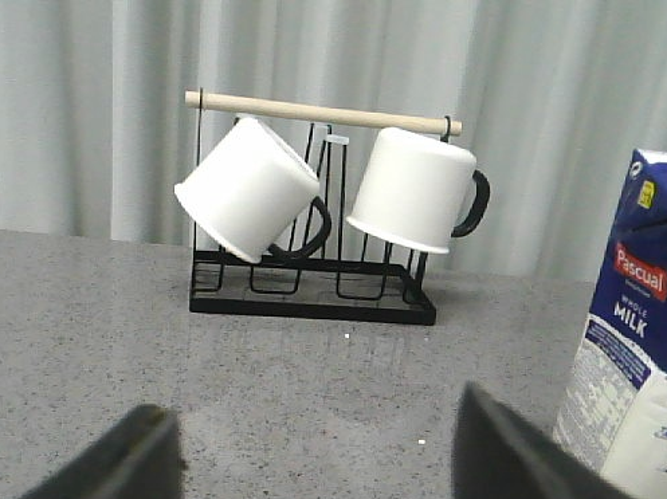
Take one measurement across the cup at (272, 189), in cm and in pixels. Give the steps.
True size: about 9.6 cm
Edge pixels: (219, 243), (303, 159)
Apparent size = sqrt((303 - 219)^2 + (243 - 159)^2) = 119 px
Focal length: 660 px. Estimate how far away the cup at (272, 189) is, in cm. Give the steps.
Depth = focal length * true size / apparent size = 660 * 9.6 / 119 = 53.2 cm
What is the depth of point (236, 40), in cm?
67.3
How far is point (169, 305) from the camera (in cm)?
59.4
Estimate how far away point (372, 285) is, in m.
0.692
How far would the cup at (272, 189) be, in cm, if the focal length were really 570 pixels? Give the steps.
Depth = focal length * true size / apparent size = 570 * 9.6 / 119 = 46.0 cm
